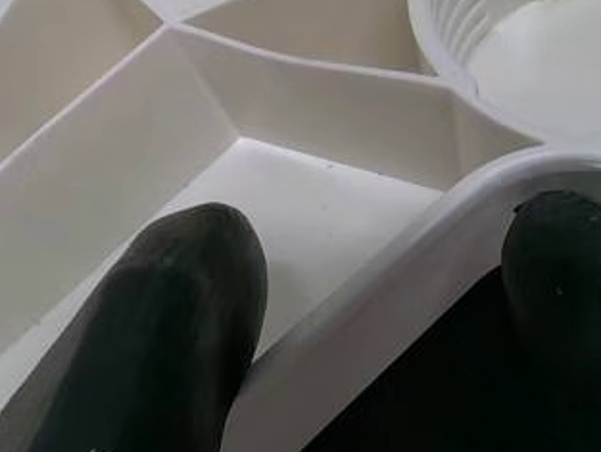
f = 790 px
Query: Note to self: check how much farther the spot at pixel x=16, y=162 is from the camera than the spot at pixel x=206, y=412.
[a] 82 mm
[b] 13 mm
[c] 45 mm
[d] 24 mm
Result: c
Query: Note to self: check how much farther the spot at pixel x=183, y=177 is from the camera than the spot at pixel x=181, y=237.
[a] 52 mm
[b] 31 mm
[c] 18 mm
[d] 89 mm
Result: a
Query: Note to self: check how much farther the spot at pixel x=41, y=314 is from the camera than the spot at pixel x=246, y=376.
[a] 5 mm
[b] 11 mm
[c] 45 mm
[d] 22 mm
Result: c
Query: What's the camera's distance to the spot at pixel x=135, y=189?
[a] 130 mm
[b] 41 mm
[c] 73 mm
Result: a
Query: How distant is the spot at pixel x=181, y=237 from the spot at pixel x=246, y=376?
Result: 17 mm
